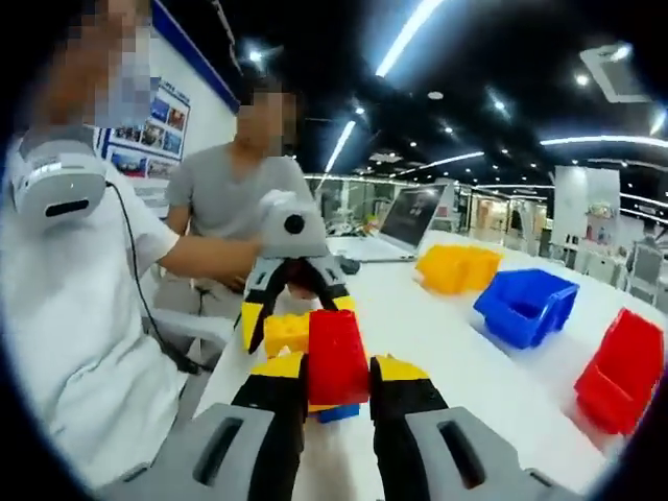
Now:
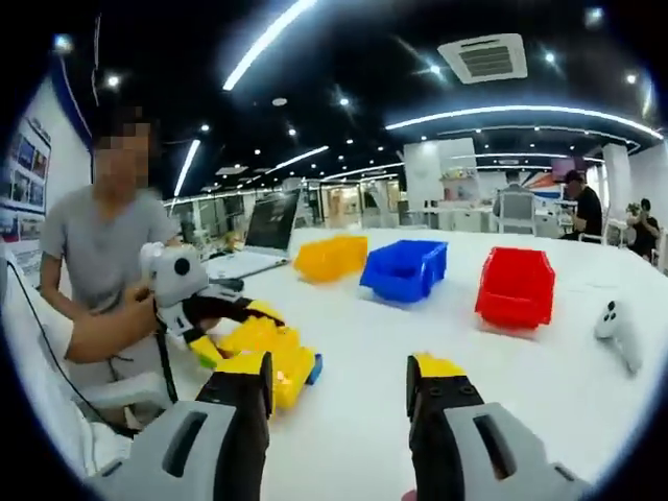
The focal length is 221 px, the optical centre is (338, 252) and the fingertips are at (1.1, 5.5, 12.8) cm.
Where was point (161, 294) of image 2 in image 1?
[266, 244]
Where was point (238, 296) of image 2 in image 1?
[339, 280]
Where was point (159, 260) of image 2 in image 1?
[273, 209]
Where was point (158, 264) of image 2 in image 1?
[270, 213]
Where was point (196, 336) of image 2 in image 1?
[255, 300]
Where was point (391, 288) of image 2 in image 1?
[504, 323]
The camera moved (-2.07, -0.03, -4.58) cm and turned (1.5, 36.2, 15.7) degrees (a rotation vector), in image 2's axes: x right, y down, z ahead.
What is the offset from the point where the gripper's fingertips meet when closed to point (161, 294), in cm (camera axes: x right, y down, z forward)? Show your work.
Match in image 1: (266, 244)
Lens distortion: too large to triangulate
Depth: about 19.3 cm
Right of the camera: about -20.8 cm
Down from the camera: about 4.9 cm
From the fingertips = (right, down, depth) - fingertips = (-20.8, 4.9, 19.3) - (1.1, 5.5, 12.8) = (-21.9, -0.6, 6.5) cm
If I closed now, would that point be between the fingertips? no
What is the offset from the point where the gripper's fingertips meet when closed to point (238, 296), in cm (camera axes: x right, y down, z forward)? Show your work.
Match in image 1: (339, 280)
Lens distortion: too large to triangulate
Depth: about 24.9 cm
Right of the camera: about -12.4 cm
Down from the camera: about 5.4 cm
From the fingertips = (right, down, depth) - fingertips = (-12.4, 5.4, 24.9) - (1.1, 5.5, 12.8) = (-13.5, -0.1, 12.1) cm
If I closed now, would that point be between the fingertips? no
